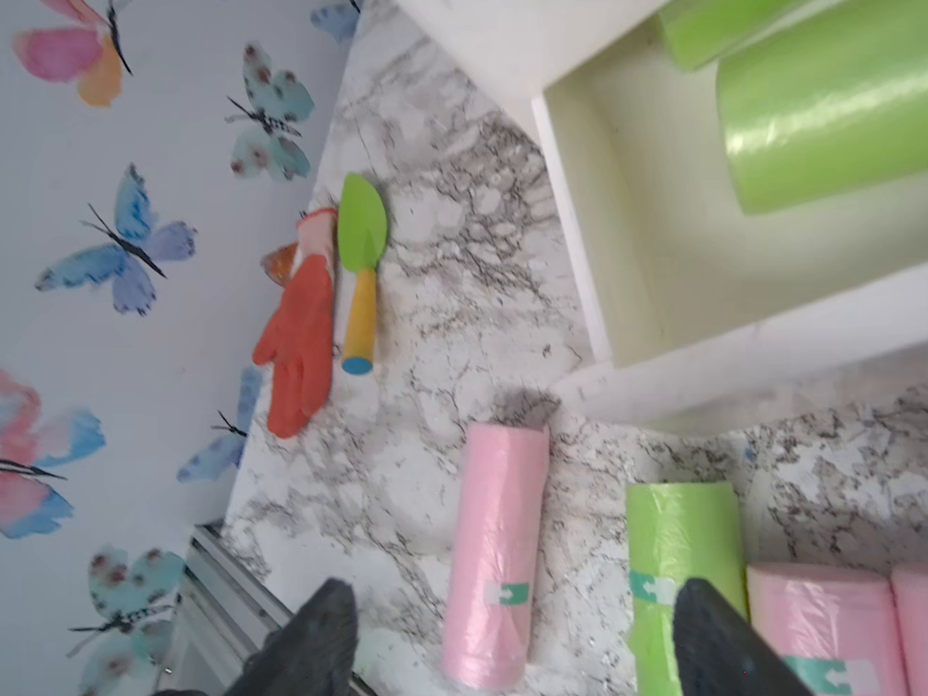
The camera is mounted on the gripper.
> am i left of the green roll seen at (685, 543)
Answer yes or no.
Yes.
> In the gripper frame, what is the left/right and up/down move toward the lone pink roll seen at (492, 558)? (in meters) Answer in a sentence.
Aligning the claw with the lone pink roll seen at (492, 558) in the gripper's frame takes 0.006m to the left and 0.130m down.
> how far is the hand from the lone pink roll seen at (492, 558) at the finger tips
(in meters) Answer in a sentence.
The distance from the fingertips to the lone pink roll seen at (492, 558) is 0.178m.
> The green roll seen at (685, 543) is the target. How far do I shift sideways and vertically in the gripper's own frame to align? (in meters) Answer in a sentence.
The sideways and vertical offset from the gripper's axis to the green roll seen at (685, 543) is 0.078m to the right and 0.077m down.
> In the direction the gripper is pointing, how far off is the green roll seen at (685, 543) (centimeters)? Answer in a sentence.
The approach depth from the fingertips to the green roll seen at (685, 543) is about 8.5cm.
